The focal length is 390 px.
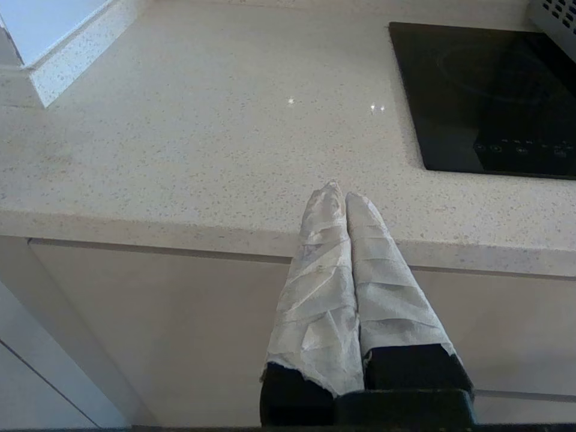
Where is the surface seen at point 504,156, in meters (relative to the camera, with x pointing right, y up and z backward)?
(0.254, 0.069, -0.445)

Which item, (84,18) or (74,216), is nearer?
(74,216)

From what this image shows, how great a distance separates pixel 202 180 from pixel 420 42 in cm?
47.1

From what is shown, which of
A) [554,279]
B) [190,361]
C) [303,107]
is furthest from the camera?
[190,361]

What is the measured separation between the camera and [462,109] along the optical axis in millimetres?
517

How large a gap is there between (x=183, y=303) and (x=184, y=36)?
0.450 m

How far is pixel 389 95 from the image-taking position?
549 mm

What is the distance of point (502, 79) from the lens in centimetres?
57.2

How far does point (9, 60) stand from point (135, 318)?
14.61 inches

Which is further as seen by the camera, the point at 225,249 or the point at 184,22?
the point at 184,22

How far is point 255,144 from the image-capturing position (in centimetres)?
46.9

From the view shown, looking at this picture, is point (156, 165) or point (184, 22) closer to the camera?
point (156, 165)

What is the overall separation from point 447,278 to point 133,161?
37.3cm

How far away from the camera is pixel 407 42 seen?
0.661 m

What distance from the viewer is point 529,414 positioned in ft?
2.187

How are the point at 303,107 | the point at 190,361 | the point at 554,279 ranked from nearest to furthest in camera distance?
1. the point at 554,279
2. the point at 303,107
3. the point at 190,361

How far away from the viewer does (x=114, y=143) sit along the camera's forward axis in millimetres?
473

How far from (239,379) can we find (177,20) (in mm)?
662

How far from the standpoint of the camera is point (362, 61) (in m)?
0.619

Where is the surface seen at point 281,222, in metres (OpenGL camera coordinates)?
(-0.006, -0.006, -0.385)

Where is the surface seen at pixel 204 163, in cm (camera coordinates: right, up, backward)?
(-9.4, 5.9, -44.6)

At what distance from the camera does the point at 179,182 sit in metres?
0.427

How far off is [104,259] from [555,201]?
1.675ft
